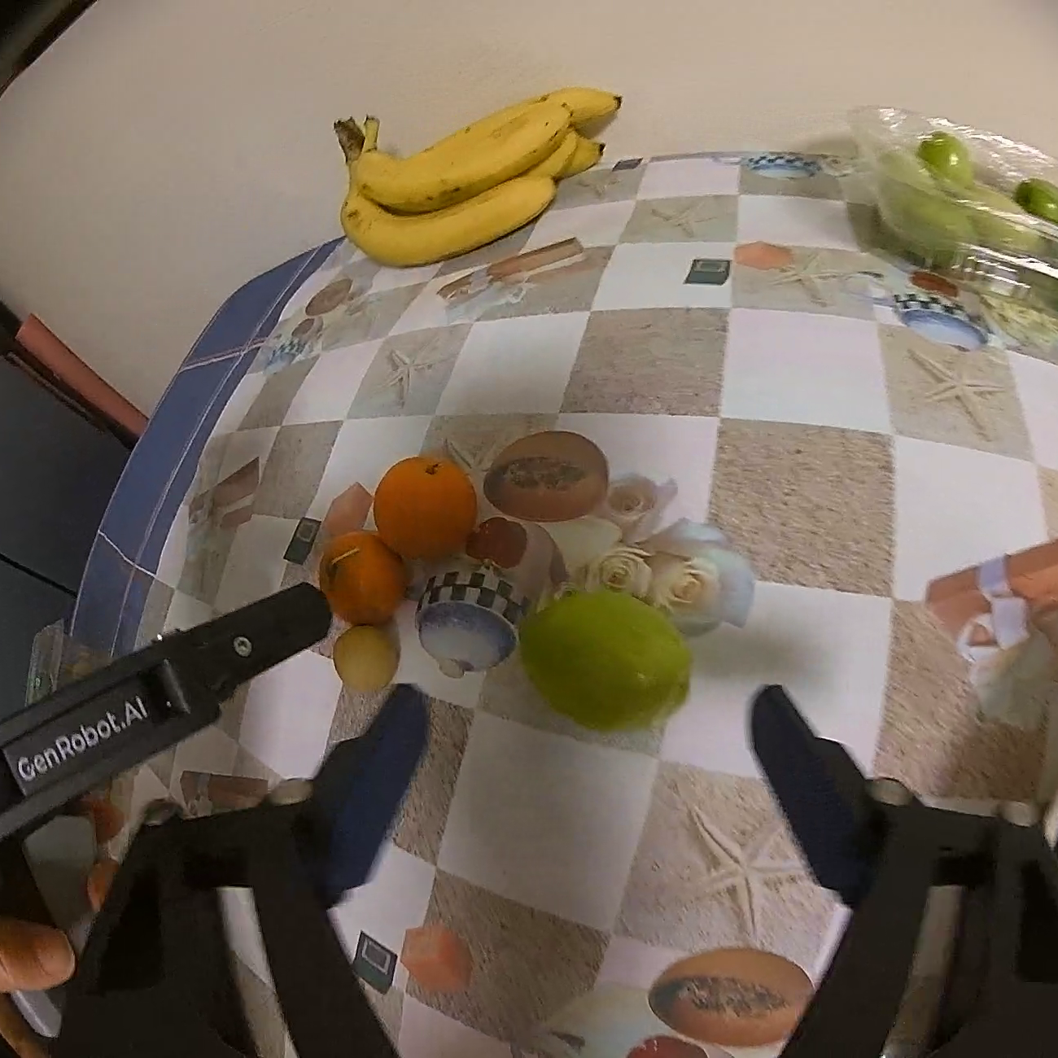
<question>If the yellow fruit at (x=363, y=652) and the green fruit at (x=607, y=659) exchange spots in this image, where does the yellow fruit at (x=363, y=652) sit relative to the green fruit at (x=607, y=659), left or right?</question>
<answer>right</answer>
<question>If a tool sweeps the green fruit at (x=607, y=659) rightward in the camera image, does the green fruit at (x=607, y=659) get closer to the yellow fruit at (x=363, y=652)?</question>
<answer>no</answer>
